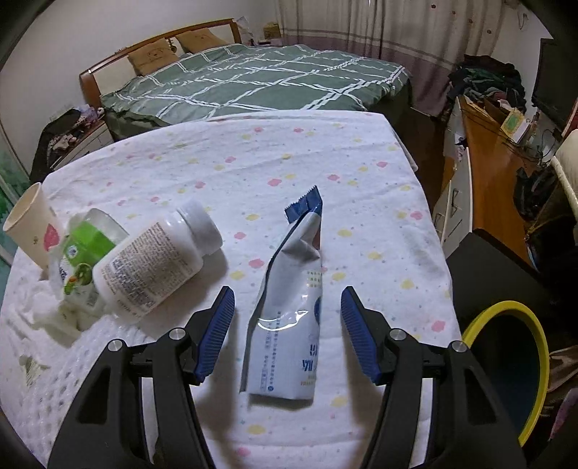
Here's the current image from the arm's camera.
[request] From the camera, how far is the white pill bottle at (152, 266)? Tell me briefly.
[reply] 0.108 meters or so.
[request] Checking: how far is the flat white-and-blue pouch at (291, 306) from my camera right now? Answer in a sentence.
[reply] It's roughly 0.115 meters from the lens.
[request] Please report the distance between the lens and pixel (388, 168). Tell me briefly.
[reply] Estimated at 0.185 meters.
[request] Which has the lower depth value, the flowered tablecloth at (274, 170) or pixel (149, 300)? Tell me briefly.
[reply] Looks like pixel (149, 300).
[request] Report the depth value at pixel (443, 357). Answer in a sentence.
[reply] That's 0.060 meters.
[request] From the camera, how far is pixel (403, 138)? Tell me briefly.
[reply] 1.701 meters from the camera.
